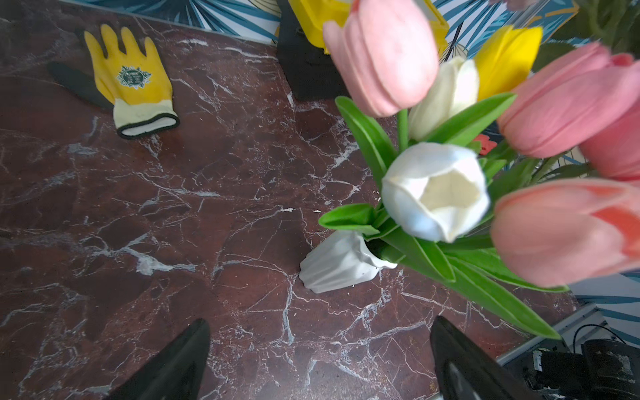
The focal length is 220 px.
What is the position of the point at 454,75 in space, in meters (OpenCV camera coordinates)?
(0.064, -0.054, 0.105)

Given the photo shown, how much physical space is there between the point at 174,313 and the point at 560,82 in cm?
37.6

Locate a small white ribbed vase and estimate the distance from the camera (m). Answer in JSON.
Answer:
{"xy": [338, 263], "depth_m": 0.224}

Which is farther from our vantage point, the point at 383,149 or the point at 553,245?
the point at 383,149

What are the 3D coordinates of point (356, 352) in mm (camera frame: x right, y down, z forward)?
(54, 211, 329)

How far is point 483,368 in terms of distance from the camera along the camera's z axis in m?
0.066

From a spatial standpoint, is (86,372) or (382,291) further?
(382,291)

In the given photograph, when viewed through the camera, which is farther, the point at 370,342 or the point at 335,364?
the point at 370,342

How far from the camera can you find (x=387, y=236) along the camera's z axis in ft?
0.537

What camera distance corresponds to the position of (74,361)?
0.230m

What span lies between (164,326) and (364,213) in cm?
28.3

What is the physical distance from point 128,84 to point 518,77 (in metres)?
0.487

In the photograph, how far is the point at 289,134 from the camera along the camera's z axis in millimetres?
448

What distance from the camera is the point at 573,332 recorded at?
50.7 centimetres

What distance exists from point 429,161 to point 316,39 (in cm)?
37.7

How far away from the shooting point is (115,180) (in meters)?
0.308

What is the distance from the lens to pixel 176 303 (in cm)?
27.8

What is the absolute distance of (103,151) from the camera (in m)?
0.317
